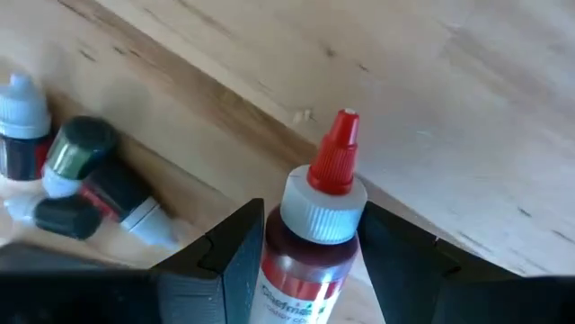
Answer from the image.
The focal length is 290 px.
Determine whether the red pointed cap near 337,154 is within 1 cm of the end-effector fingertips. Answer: No.
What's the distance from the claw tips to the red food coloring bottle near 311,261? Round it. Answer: Roughly 2 cm.
